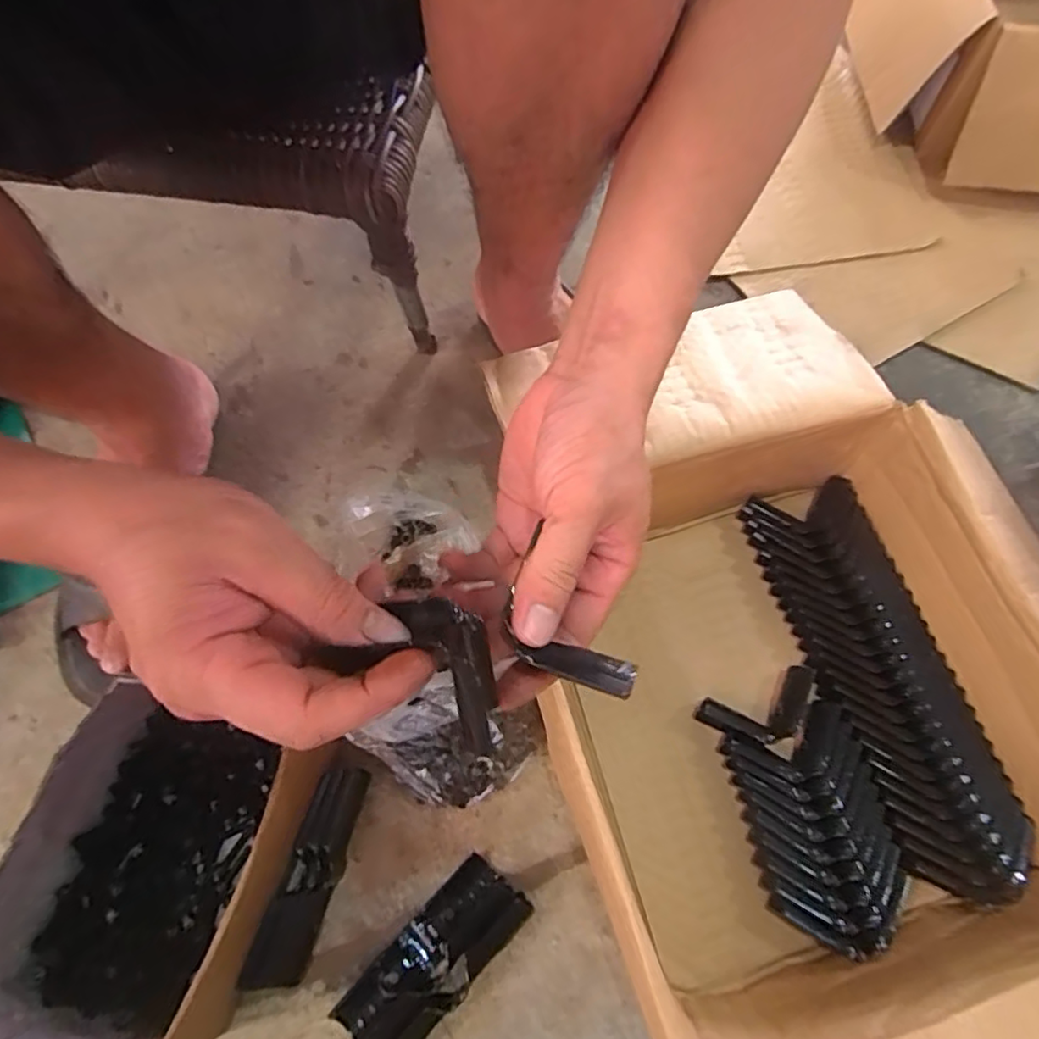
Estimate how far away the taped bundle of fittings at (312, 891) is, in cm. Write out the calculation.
Edge pixels: (354, 765), (266, 989)
Real size ≈ 16.6 cm
Size in pixels = sqrt((354 - 266)^2 + (989 - 765)^2) = 241 px
Focal length ≈ 620 px
Distance = focal length * real size / size in pixels = 620 * 16.6 / 241 = 42.7 cm
